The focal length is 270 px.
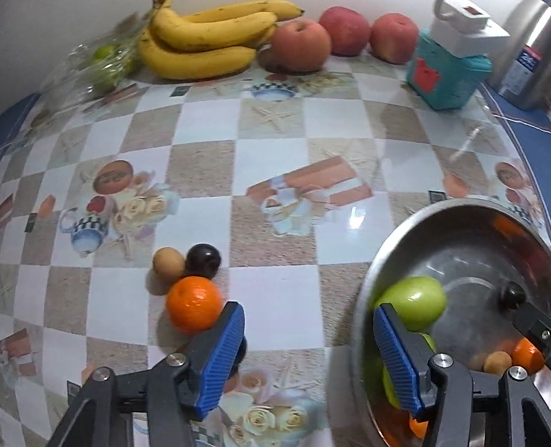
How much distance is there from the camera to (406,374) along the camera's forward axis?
69 millimetres

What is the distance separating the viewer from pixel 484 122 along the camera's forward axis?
26.9 cm

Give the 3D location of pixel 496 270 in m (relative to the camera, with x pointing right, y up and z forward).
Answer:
(0.203, -0.042, 0.187)

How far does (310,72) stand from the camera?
299 millimetres

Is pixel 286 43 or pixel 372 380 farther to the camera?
pixel 286 43

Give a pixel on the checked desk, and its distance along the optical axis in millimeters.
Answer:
[283, 137], 250 millimeters

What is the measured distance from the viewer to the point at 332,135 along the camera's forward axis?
9.83 inches

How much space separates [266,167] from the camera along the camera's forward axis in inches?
9.30

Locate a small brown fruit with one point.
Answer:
[168, 263]

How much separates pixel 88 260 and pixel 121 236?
43 millimetres

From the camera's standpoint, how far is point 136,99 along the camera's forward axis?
29.2cm

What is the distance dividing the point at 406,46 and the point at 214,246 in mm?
350

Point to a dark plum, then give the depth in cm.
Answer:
(203, 261), 18.4 cm

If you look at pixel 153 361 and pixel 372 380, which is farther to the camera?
pixel 153 361

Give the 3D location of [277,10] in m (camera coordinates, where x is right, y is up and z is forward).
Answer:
(-0.007, 0.275, 0.272)

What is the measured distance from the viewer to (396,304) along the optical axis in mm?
153

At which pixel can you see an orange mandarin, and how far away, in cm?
(193,303), 15.8 cm

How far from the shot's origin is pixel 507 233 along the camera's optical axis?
0.180 metres

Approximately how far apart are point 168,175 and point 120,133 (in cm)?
10.4

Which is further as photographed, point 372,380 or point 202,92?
point 202,92

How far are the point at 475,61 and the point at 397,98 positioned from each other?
0.363 ft

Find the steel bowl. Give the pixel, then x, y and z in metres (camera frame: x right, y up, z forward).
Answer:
(394, 243), at (0.080, -0.013, 0.170)
